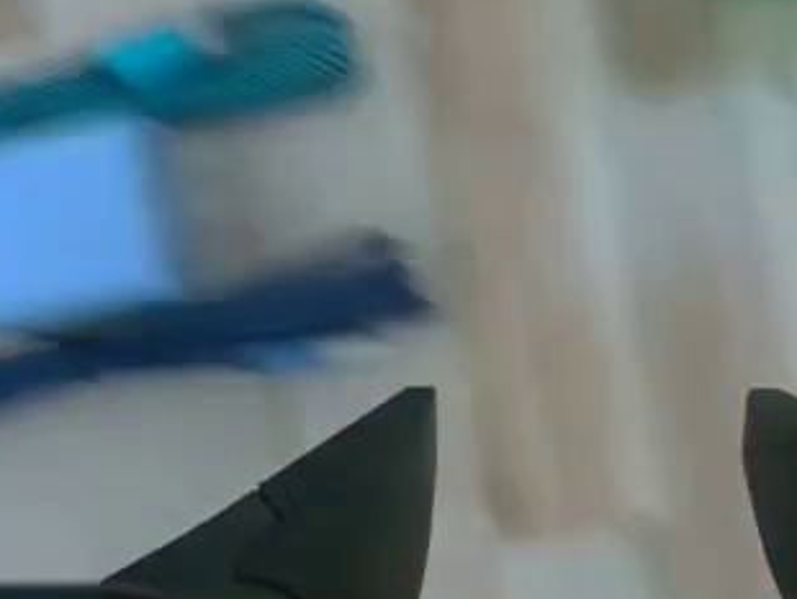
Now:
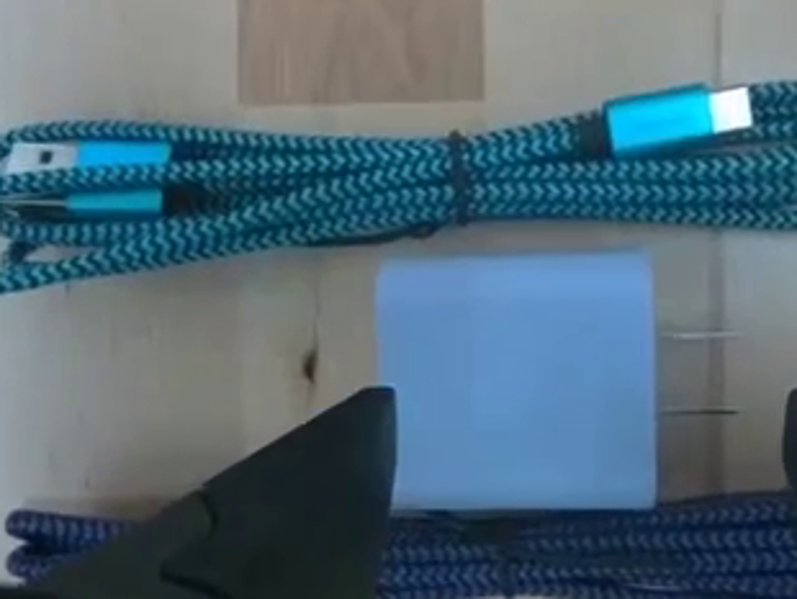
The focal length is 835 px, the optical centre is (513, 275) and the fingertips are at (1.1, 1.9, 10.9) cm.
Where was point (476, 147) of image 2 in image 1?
[34, 91]
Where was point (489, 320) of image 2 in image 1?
[36, 182]
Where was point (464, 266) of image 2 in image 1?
[14, 151]
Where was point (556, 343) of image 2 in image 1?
[84, 188]
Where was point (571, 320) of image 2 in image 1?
[92, 173]
